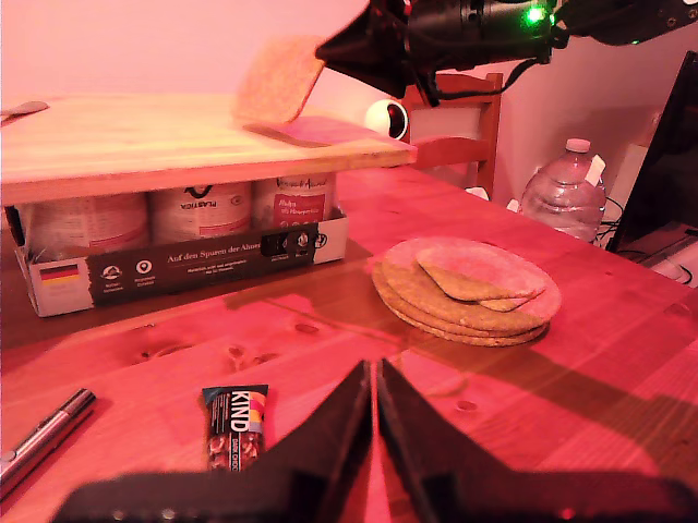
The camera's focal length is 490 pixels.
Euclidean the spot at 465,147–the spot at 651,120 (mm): 1115
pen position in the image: 45,436
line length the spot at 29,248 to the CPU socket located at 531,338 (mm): not in frame
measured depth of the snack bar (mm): 324
